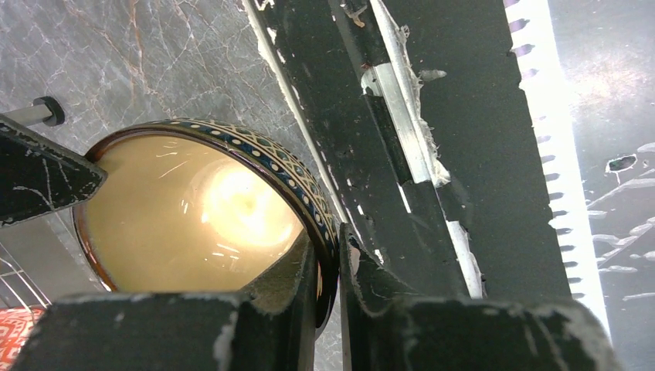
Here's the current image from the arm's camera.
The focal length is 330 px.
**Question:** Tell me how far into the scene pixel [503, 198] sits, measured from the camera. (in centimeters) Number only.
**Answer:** 17.8

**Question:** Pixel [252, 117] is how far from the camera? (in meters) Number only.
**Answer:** 0.211

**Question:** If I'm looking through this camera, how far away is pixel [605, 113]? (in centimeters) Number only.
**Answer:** 14.8

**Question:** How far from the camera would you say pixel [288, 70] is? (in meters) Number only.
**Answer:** 0.190

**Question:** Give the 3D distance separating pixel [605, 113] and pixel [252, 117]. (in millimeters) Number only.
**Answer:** 185

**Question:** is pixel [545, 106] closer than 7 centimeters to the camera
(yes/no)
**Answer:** no

